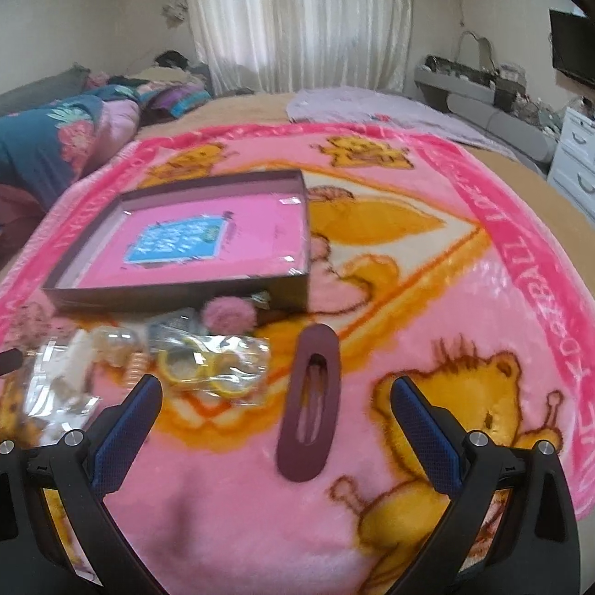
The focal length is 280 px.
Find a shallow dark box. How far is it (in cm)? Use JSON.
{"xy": [187, 293], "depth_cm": 22.6}
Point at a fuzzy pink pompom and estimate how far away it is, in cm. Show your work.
Position in the image: (229, 316)
Endpoints: (200, 316), (256, 316)
Size in the image = 256 - 200 = 56 px
Actual size ≈ 4.4 cm
Distance from the camera = focal length * actual size / size in the image = 280 * 4.4 / 56 = 22.0 cm
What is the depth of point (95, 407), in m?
0.170
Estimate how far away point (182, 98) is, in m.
1.062
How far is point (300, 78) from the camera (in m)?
1.966
